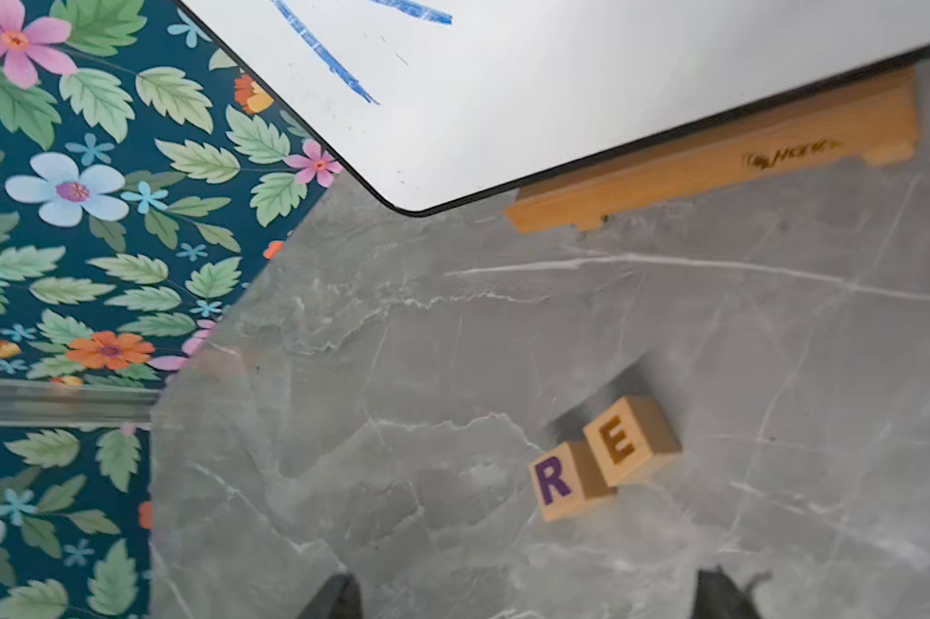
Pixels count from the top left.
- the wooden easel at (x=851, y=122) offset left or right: right: 4.8 inches
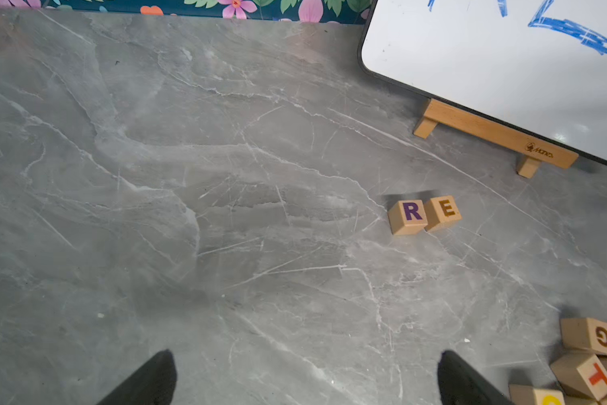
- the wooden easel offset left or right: right: 11.3 inches
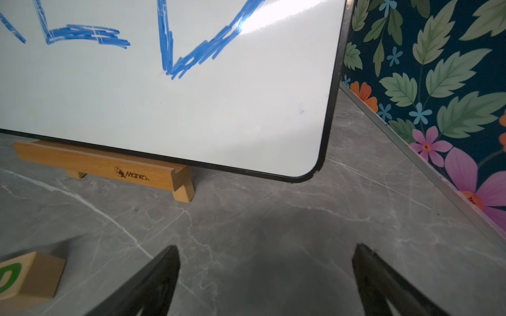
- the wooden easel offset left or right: left: 4.0 inches
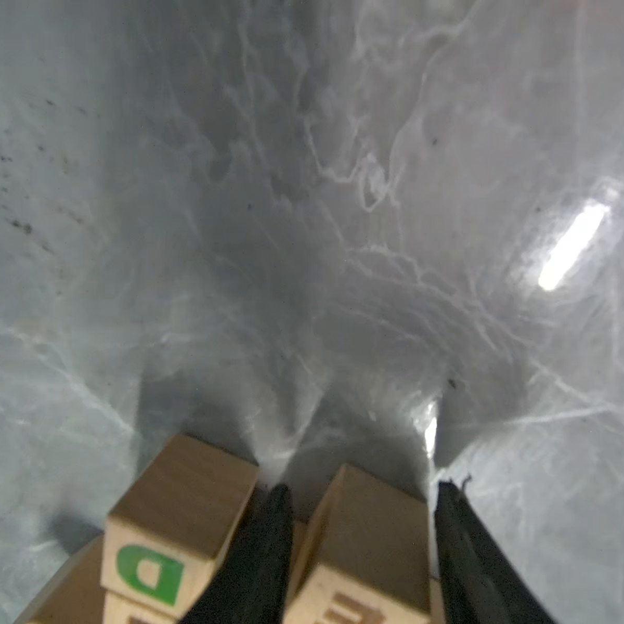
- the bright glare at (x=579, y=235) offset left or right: right: 1.9 inches
